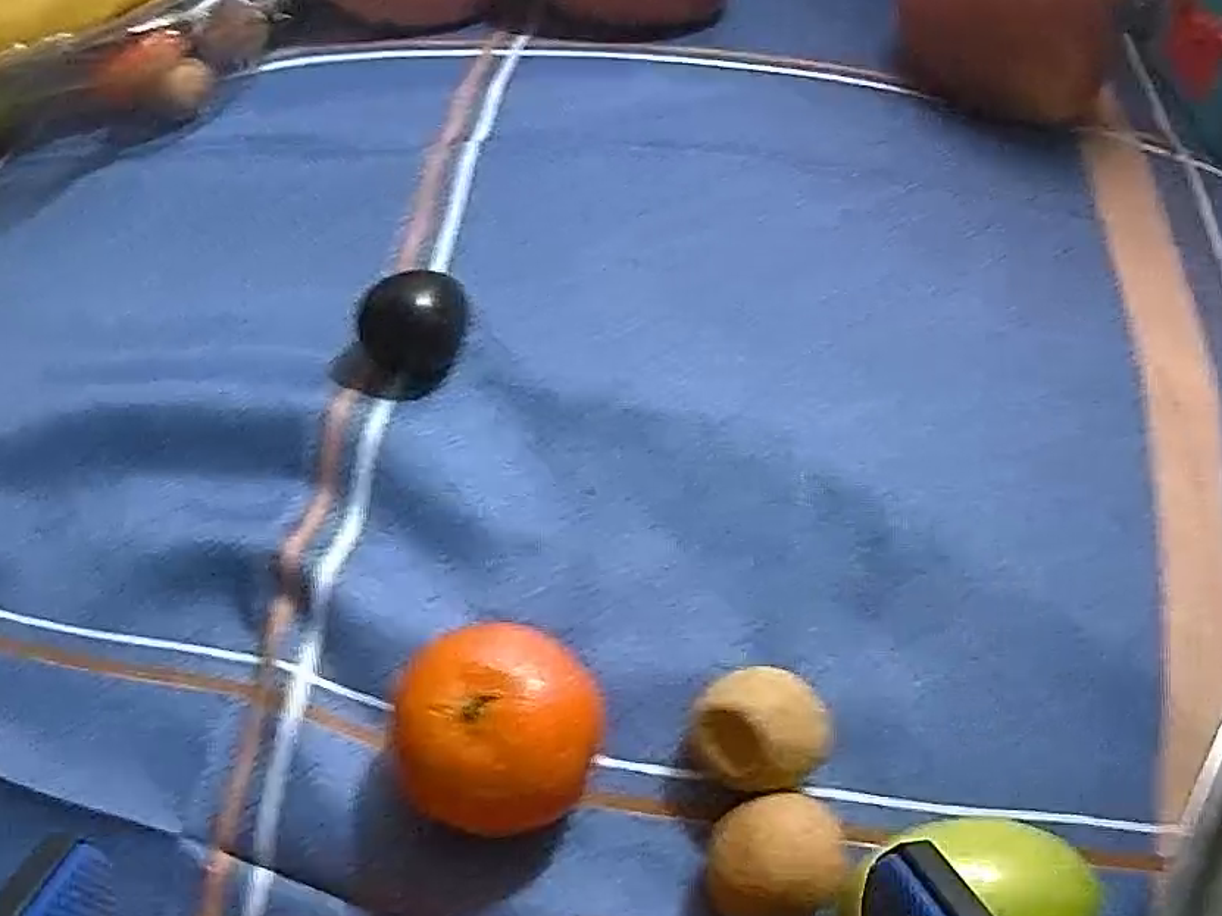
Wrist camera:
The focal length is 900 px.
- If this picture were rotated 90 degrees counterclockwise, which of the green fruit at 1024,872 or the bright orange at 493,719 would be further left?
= the bright orange
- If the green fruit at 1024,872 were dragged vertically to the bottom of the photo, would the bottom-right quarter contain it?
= yes
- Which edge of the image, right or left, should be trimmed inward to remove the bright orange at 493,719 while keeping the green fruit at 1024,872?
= left
